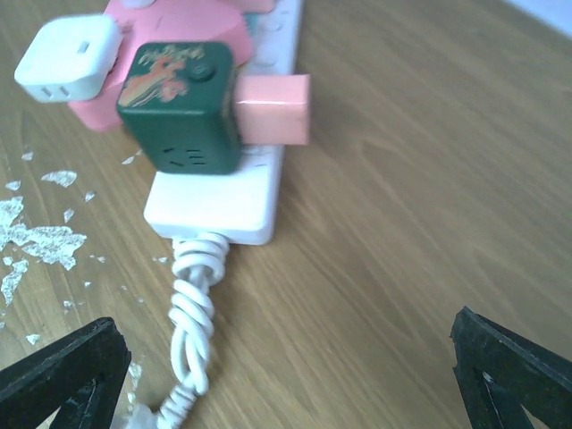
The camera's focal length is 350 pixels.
If this photo were printed and then turned round through a half circle, which side would the white charger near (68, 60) be on, right or left?
right
Wedging a spacer between the pink power strip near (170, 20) and the white charger, should it be placed just right or left of the white charger in the image?
right
From the camera's view, to sweep the pink power strip away from the gripper, do you sweep to the right?
no
